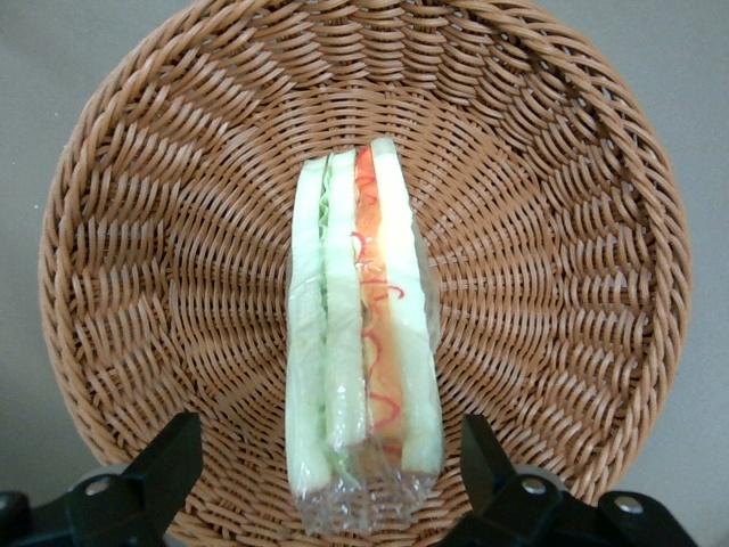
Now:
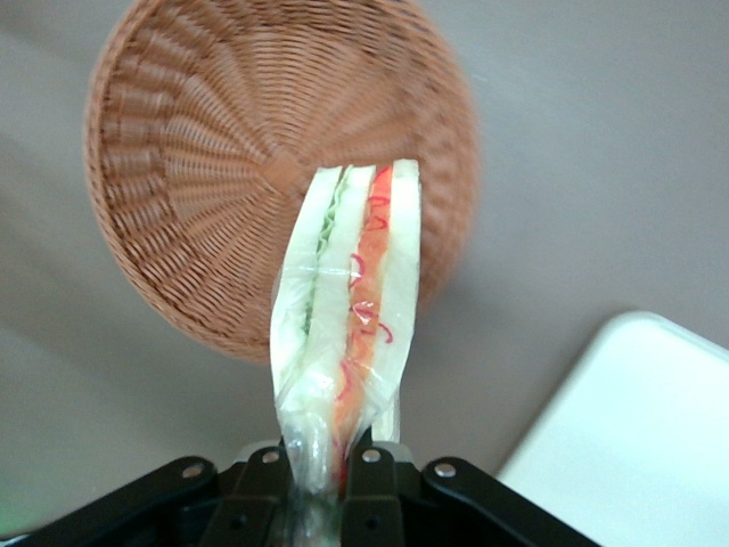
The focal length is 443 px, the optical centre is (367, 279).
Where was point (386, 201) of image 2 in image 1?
moved
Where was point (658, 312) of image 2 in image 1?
out of view
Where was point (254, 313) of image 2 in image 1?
[275, 490]
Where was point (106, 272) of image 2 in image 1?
[34, 386]
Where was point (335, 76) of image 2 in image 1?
[459, 171]
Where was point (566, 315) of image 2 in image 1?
[704, 527]
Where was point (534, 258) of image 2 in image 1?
[674, 447]
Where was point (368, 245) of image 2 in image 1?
moved
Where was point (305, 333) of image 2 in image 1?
moved
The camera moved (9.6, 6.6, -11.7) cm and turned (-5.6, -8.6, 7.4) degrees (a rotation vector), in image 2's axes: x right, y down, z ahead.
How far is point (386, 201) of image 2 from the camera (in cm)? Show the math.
In image 1: it moved, so can't triangulate
Estimated depth ≈ 18.7 cm
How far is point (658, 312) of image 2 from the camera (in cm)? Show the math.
In image 1: out of view, so can't triangulate
Estimated depth ≈ 35.3 cm
